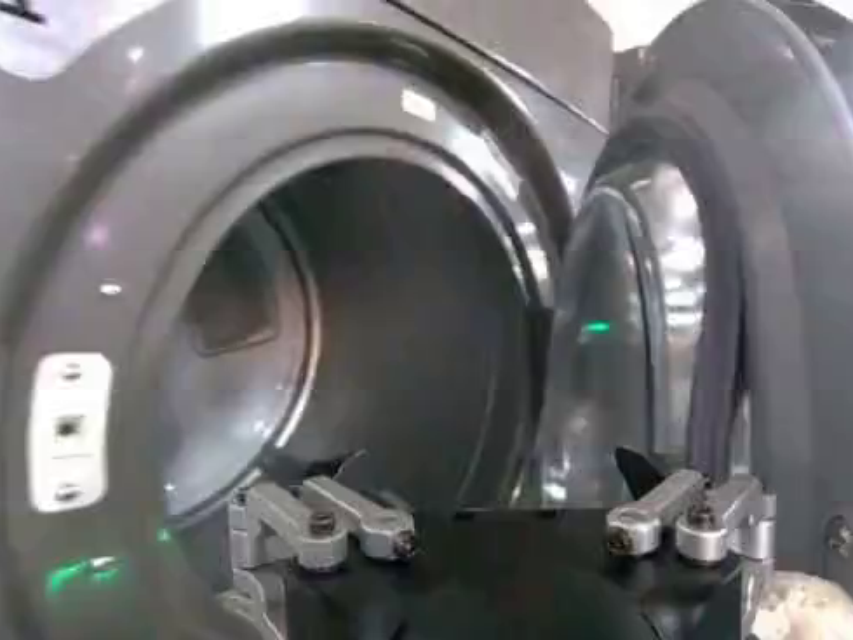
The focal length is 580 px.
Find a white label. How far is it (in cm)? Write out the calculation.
Location: (73, 378)
Edges: (65, 509), (73, 353)
Apparent size = √((73 - 65)² + (509 - 353)²) = 156 px
Real size ≈ 8.4 cm
Distance = focal length × real size / apparent size = 580 × 8.4 / 156 = 31.2 cm
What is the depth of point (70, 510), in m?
0.308
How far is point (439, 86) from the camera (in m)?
0.482
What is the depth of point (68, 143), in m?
0.290
